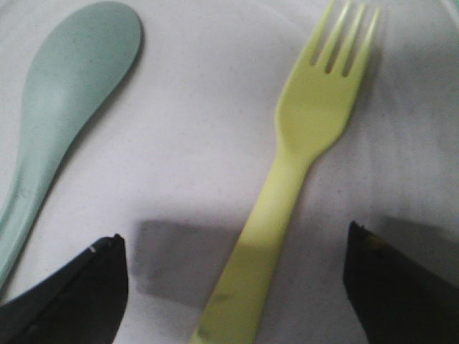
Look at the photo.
Question: What planar move lines the claw up with the sage-green spoon, no forward motion?
Answer: 5.4 cm left and 6.1 cm up.

Question: Up or down, and how much, to bring the fingers in line with the plate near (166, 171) in the wrist camera picture?
Answer: Around 2.0 cm up, I think.

Question: For alignment with the fork, how much vertical motion in the tool frame does the gripper need?
Answer: Should be 5.2 cm up.

Question: Does the fork lie left or right of the jaws?
Answer: The fork? right.

